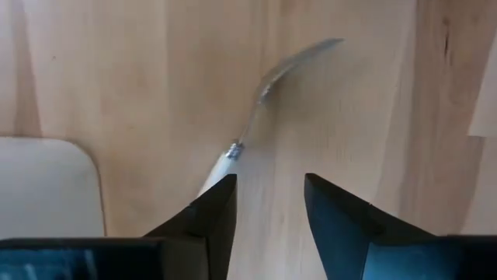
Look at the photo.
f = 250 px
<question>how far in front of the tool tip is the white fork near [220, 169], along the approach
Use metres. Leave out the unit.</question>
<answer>0.046</answer>
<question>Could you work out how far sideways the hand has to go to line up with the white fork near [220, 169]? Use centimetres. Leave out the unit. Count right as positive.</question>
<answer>-2.9</answer>
